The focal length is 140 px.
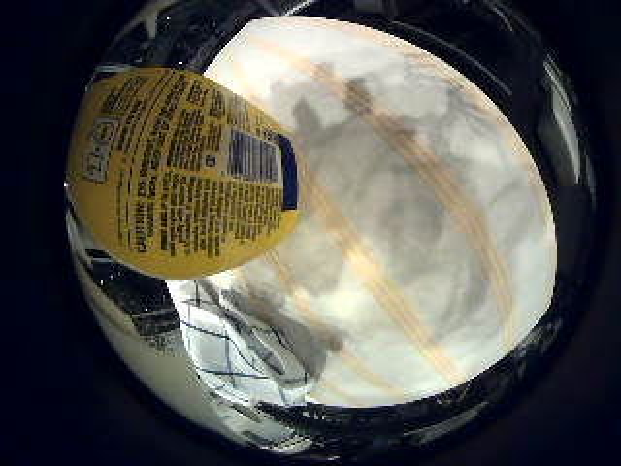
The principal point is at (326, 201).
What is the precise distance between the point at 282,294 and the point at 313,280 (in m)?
0.04

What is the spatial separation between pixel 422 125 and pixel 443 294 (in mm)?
102

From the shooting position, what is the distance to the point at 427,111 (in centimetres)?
7.1

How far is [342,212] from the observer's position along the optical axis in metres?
0.09

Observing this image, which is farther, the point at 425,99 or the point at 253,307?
the point at 253,307

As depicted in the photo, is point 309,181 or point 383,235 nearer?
point 383,235

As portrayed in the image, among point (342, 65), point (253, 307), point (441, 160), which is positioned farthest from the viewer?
point (253, 307)

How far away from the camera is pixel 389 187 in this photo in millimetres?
79

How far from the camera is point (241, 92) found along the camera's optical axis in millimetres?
159

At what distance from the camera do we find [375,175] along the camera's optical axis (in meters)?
0.08

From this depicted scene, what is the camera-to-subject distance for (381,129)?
8.3 cm

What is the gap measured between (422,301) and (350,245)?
2.30 inches

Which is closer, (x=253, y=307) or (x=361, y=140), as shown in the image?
(x=361, y=140)

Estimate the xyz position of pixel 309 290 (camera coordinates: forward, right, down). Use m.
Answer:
(0.095, -0.015, 0.071)

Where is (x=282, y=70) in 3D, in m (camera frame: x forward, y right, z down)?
(0.127, -0.053, -0.139)

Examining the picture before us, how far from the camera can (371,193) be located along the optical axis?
8.3cm

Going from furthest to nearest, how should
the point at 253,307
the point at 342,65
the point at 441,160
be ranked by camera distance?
the point at 253,307, the point at 342,65, the point at 441,160

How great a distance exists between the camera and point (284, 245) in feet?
0.35

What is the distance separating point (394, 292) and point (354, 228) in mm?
47

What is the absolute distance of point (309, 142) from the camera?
4.05 inches

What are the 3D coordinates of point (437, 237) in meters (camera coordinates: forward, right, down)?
(0.066, 0.059, 0.024)

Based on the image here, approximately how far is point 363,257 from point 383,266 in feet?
0.04
